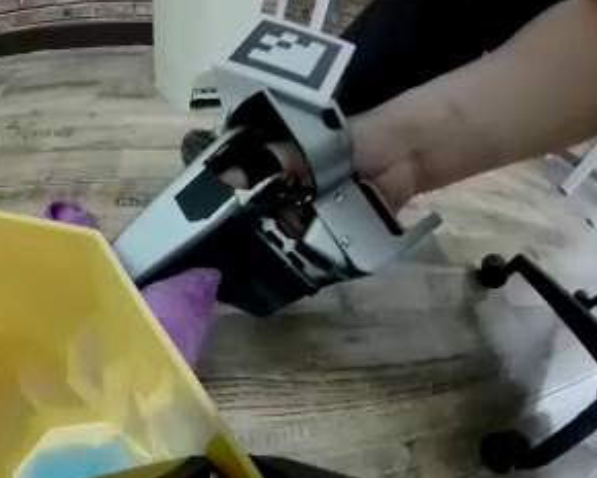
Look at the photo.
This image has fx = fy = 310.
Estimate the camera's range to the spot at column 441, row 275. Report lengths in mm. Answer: 614 mm
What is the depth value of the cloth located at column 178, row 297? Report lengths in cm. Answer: 13.8 cm
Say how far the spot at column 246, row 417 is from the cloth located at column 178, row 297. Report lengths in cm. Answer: 25.1 cm
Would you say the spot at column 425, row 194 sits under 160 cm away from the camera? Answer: Yes
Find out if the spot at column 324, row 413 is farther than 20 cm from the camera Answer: Yes
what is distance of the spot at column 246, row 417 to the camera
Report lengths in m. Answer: 0.315 m
